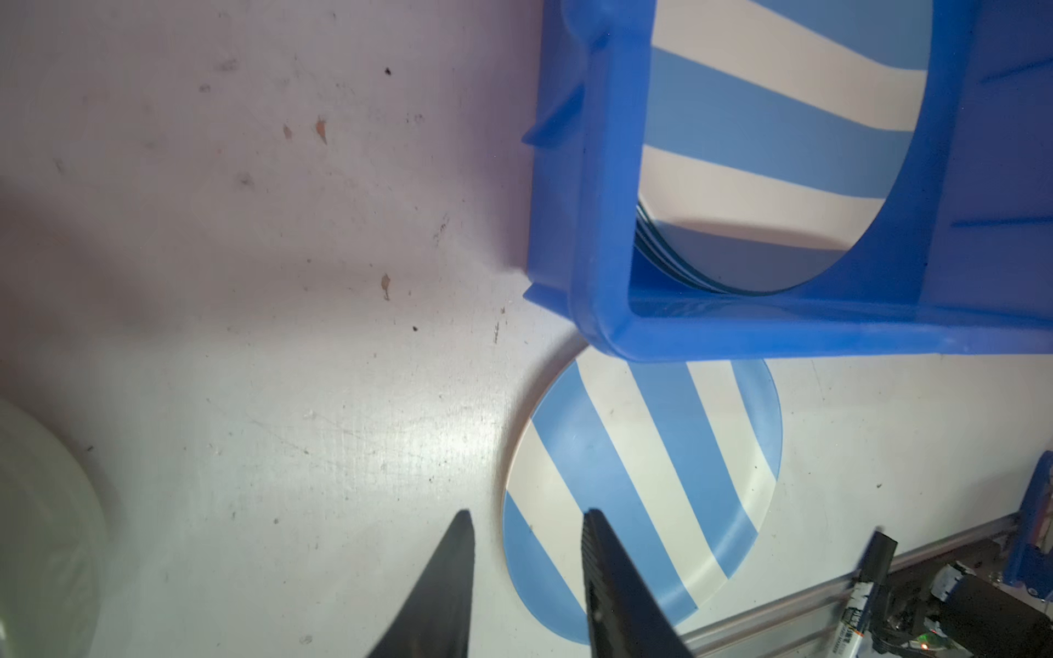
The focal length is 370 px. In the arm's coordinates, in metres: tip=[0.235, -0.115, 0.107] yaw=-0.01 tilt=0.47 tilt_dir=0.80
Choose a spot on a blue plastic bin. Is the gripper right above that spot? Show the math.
Blue plastic bin: at (941, 282)
Where the gripper would land: (459, 404)
Offset right in the image: about 0.366 m
Offset up in the image: about 0.056 m
Image right, in the arm's axes = (cos(yaw), sin(yaw)) = (cos(-0.01), sin(-0.01)) = (1.000, -0.010)
Image up, in the arm's axes = (-sin(yaw), cos(yaw)) = (0.010, 1.000)
Move = offset right * image right + offset up * image up = 0.366 * (1.000, -0.010) + 0.056 * (0.010, 1.000) = (0.367, 0.052) m
Goal = tip + move = (0.235, -0.115) + (0.367, 0.052) = (0.602, -0.063) m
Length of the move = sqrt(0.367^2 + 0.052^2) = 0.371 m
Lined up (within 0.02 m)? 0.371 >= 0.02, so no
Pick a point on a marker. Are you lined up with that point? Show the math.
Marker: at (853, 622)
Where the gripper would land: (459, 404)
Offset right in the image: about 0.332 m
Offset up in the image: about -0.218 m
Image right, in the arm's axes = (cos(yaw), sin(yaw)) = (cos(-0.01), sin(-0.01)) = (1.000, -0.010)
Image up, in the arm's axes = (-sin(yaw), cos(yaw)) = (0.010, 1.000)
Move = offset right * image right + offset up * image up = 0.332 * (1.000, -0.010) + (-0.218) * (0.010, 1.000) = (0.330, -0.221) m
Goal = tip + move = (0.235, -0.115) + (0.330, -0.221) = (0.565, -0.336) m
Length of the move = sqrt(0.330^2 + (-0.221)^2) = 0.397 m
Lined up (within 0.02 m)? 0.397 >= 0.02, so no
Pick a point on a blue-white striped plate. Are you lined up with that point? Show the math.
Blue-white striped plate: at (649, 442)
Where the gripper would land: (459, 404)
Offset right in the image: about 0.116 m
Offset up in the image: about -0.036 m
Image right, in the arm's axes = (cos(yaw), sin(yaw)) = (cos(-0.01), sin(-0.01)) = (1.000, -0.010)
Image up, in the arm's axes = (-sin(yaw), cos(yaw)) = (0.010, 1.000)
Move = offset right * image right + offset up * image up = 0.116 * (1.000, -0.010) + (-0.036) * (0.010, 1.000) = (0.116, -0.037) m
Goal = tip + move = (0.235, -0.115) + (0.116, -0.037) = (0.351, -0.152) m
Length of the move = sqrt(0.116^2 + (-0.037)^2) = 0.122 m
Lined up (within 0.02 m)? 0.122 >= 0.02, so no
